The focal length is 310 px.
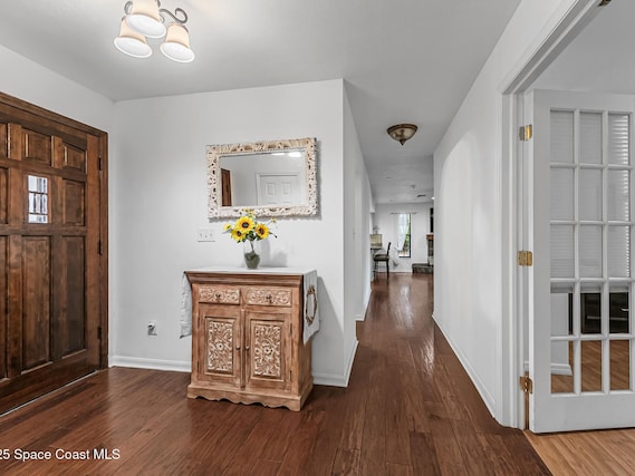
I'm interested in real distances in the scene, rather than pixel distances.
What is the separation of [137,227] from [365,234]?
3324mm

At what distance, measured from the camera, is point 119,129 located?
2878mm

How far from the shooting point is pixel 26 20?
184 centimetres

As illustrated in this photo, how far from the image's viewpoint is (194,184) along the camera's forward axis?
8.85ft

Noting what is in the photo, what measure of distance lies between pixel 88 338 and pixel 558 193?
367 centimetres

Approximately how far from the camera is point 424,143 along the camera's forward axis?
4078 millimetres

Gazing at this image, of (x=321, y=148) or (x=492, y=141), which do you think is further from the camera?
(x=321, y=148)

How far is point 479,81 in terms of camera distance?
7.59 ft

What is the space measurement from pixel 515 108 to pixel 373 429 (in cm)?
210

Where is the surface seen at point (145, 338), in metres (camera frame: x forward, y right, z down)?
(2.82, -1.54, 0.90)

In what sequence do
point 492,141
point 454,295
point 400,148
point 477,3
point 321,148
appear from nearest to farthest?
point 477,3
point 492,141
point 321,148
point 454,295
point 400,148

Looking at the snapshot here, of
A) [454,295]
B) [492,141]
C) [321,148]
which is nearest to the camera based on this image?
[492,141]

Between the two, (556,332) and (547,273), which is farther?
(556,332)

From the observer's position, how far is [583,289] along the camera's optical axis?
1831 mm

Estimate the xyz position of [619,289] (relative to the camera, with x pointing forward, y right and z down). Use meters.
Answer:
(1.81, 1.82, 0.31)

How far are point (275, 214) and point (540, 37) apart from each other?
1902 millimetres

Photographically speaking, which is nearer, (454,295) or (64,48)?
(64,48)

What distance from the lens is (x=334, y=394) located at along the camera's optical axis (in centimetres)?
228

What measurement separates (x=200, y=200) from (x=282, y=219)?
765 mm

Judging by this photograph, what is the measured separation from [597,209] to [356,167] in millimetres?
2245

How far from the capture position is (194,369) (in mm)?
2238

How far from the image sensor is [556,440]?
1690 mm

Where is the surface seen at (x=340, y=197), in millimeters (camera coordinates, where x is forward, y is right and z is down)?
(2402, 185, -313)
